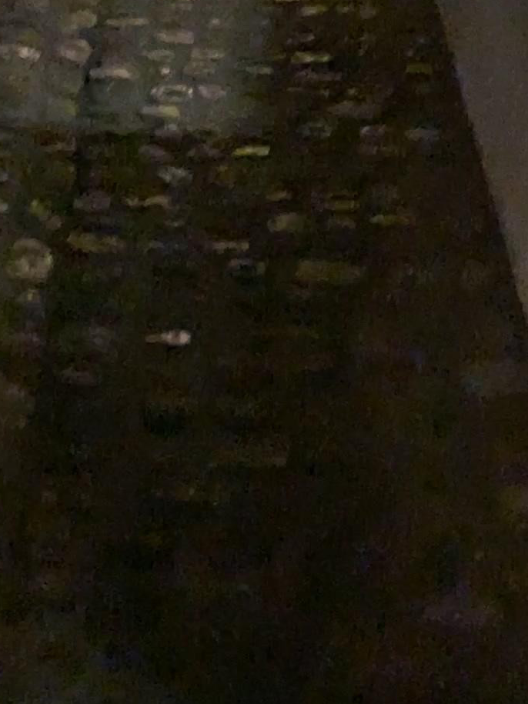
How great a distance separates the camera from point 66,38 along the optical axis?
103 inches

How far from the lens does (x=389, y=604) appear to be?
1.55 meters

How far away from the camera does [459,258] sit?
6.84 ft

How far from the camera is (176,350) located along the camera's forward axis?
1.87m

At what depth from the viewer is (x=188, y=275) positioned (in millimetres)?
2018

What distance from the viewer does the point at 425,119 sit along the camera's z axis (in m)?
2.43

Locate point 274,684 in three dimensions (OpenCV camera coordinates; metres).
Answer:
(0.01, 0.38, 1.45)

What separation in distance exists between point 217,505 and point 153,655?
0.24m

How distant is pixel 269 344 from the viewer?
1896 mm

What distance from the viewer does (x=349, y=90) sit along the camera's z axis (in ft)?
8.23

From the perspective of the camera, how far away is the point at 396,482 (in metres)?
1.70

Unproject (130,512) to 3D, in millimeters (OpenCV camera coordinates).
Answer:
(-176, 208, 1630)

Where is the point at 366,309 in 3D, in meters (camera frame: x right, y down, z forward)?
(0.16, -0.07, 1.97)
